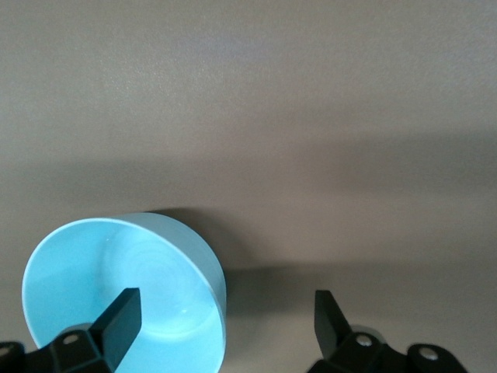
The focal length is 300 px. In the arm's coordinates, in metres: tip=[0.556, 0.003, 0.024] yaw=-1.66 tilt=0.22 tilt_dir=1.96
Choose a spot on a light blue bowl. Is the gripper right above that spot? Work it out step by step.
Light blue bowl: pixel (88, 259)
Going straight down, the gripper lands at: (241, 271)
Gap right in the image ≈ -0.103 m
Gap up in the image ≈ 0.004 m
Image right, in the arm's axes = (cos(yaw), sin(yaw)) = (cos(-1.66), sin(-1.66)) = (-0.089, -0.996)
Image up, in the arm's axes = (-sin(yaw), cos(yaw)) = (0.996, -0.089)
Move = gap right * image right + gap up * image up = -0.103 * (-0.089, -0.996) + 0.004 * (0.996, -0.089) = (0.013, 0.102) m
Goal = tip + move = (0.556, 0.003) + (0.013, 0.102) = (0.569, 0.105) m
Distance to move = sqrt(0.013^2 + 0.102^2) = 0.103 m
Lined up (within 0.02 m)? 0.103 >= 0.02, so no
